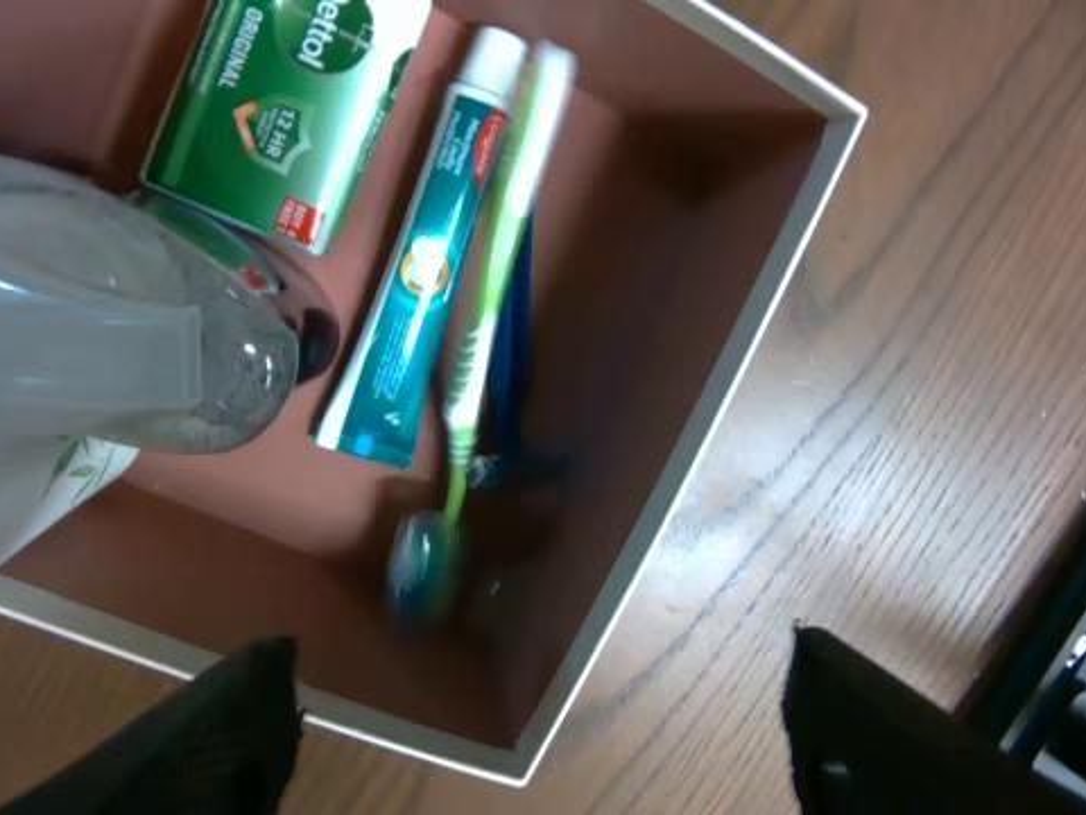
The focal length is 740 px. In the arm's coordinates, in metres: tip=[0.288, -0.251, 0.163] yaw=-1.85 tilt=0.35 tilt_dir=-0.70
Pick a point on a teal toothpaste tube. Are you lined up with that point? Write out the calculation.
Teal toothpaste tube: at (376, 404)
Going straight down, the gripper lands at: (454, 442)
Offset right in the image ≈ -0.026 m
Offset up in the image ≈ 0.013 m
Image right, in the arm's axes = (cos(yaw), sin(yaw)) = (cos(-1.85), sin(-1.85)) = (-0.276, -0.961)
Image up, in the arm's axes = (-sin(yaw), cos(yaw)) = (0.961, -0.276)
Move = offset right × image right + offset up × image up = -0.026 × (-0.276, -0.961) + 0.013 × (0.961, -0.276) = (0.020, 0.021) m
Target = tip + move = (0.288, -0.251) + (0.020, 0.021) = (0.308, -0.230) m
Length of the move = √(0.020² + 0.021²) = 0.029 m
Lined up (within 0.02 m)? 0.029 ≥ 0.02, so no
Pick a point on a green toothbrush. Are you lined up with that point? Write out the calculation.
Green toothbrush: at (426, 542)
Going straight down, the gripper lands at: (454, 442)
Offset right in the image ≈ -0.010 m
Offset up in the image ≈ -0.037 m
Image right, in the arm's axes = (cos(yaw), sin(yaw)) = (cos(-1.85), sin(-1.85)) = (-0.276, -0.961)
Image up, in the arm's axes = (-sin(yaw), cos(yaw)) = (0.961, -0.276)
Move = offset right × image right + offset up × image up = -0.010 × (-0.276, -0.961) + (-0.037) × (0.961, -0.276) = (-0.033, 0.020) m
Target = tip + move = (0.288, -0.251) + (-0.033, 0.020) = (0.255, -0.231) m
Length of the move = √((-0.033)² + 0.020²) = 0.039 m
Lined up (within 0.02 m)? 0.039 ≥ 0.02, so no
